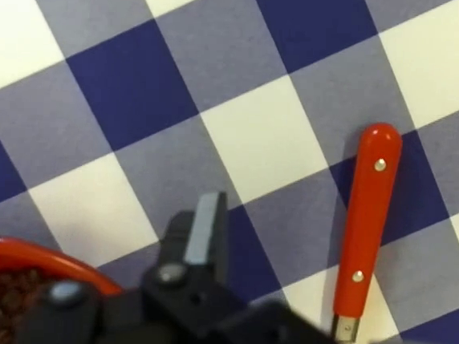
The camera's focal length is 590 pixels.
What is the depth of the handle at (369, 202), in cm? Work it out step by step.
True size ≈ 8.8 cm
Edges: (350, 318), (383, 123)
Apparent size = √((383 − 350)² + (318 − 123)²) = 198 px
Depth = focal length × true size / apparent size = 590 × 8.8 / 198 = 26.2 cm
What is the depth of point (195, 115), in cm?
25.1
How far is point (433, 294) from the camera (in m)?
0.273
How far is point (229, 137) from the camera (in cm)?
25.4
